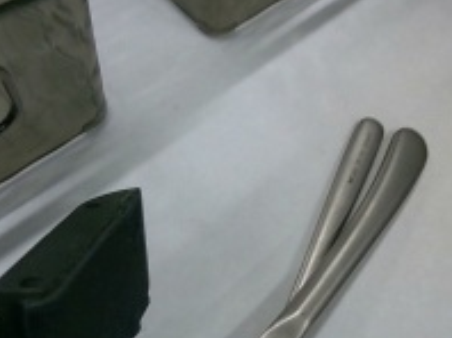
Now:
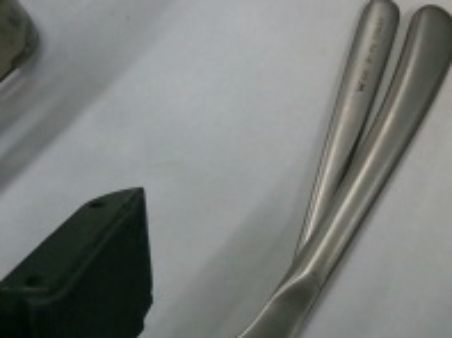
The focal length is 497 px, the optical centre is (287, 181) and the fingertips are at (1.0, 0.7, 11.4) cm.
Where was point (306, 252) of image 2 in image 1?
[298, 298]
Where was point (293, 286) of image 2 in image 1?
[286, 323]
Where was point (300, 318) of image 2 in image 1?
out of view
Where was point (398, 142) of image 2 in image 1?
[377, 224]
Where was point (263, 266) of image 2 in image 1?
[260, 312]
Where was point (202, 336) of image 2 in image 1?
out of view
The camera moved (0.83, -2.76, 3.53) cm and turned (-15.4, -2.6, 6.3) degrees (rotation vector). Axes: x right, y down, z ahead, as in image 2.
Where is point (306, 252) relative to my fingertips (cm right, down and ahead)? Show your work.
In image 1: (298, 298)
Lens distortion: small
With the camera's turn undone = (298, 298) rotated by (15.4, 2.6, -6.3) degrees = (325, 160)
Shift in y = 160 - 252 = -92 px
Pixels from centre = 160 - 181 = -21 px
Depth = (focal length · move down - pixels from centre · move ahead) / shift = (497 · (-2.76) - (-21) · 3.53) / (-92) = (-1371.72 - (-74.13)) / (-92) = -1297.59 / (-92) = 14.1 cm
Right of the camera = (x - centre x) · depth / focal length = (306 - 287) · 14.1 / 497 = 0.5 cm
Down from the camera = (y - centre y) · depth / focal length = (252 - 181) · 14.1 / 497 = 2.0 cm
Offset = (right, down, depth) - fingertips = (0.5, 2.0, 14.1) - (1.0, 0.7, 11.4) = (-0.5, 1.3, 2.7) cm
Would closing now pinch that exact spot? no
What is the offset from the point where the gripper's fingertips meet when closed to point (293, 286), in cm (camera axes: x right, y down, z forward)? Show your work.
In image 1: (286, 323)
Lens distortion: small
With the camera's turn undone = (286, 323) rotated by (15.4, 2.6, -6.3) degrees = (316, 184)
Shift in y = 184 - 286 = -102 px
Pixels from centre = 184 - 181 = 3 px
Depth = (focal length · move down - pixels from centre · move ahead) / shift = (497 · (-2.76) - 3 · 3.53) / (-102) = (-1371.72 - 10.59) / (-102) = -1382.31 / (-102) = 13.6 cm
Right of the camera = (x - centre x) · depth / focal length = (293 - 287) · 13.6 / 497 = 0.2 cm
Down from the camera = (y - centre y) · depth / focal length = (286 - 181) · 13.6 / 497 = 2.9 cm
Offset = (right, down, depth) - fingertips = (0.2, 2.9, 13.6) - (1.0, 0.7, 11.4) = (-0.8, 2.2, 2.2) cm
Would closing now pinch that exact spot? no
